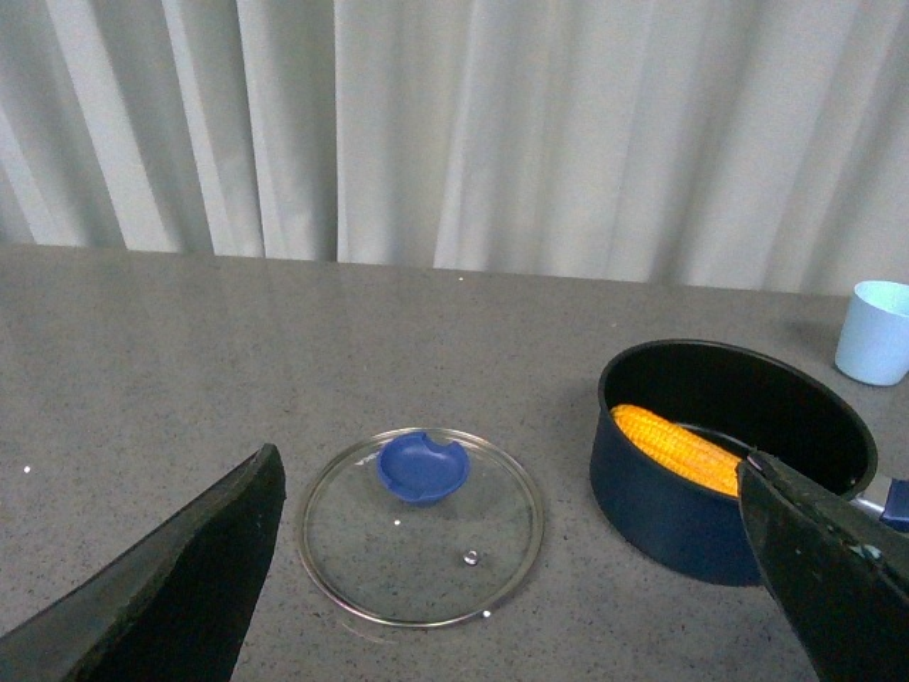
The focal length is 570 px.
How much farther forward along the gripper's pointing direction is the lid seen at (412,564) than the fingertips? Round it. Still 17 centimetres.
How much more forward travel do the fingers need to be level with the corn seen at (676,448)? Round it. Roughly 22 centimetres.
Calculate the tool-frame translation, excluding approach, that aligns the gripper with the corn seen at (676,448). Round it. You'd move 14 centimetres right and 18 centimetres down.
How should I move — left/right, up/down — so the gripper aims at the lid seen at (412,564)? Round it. Correction is 3 centimetres left and 23 centimetres down.
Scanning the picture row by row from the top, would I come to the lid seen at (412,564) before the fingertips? No.
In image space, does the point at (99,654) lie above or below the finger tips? In the image, the point at (99,654) is below the finger tips.
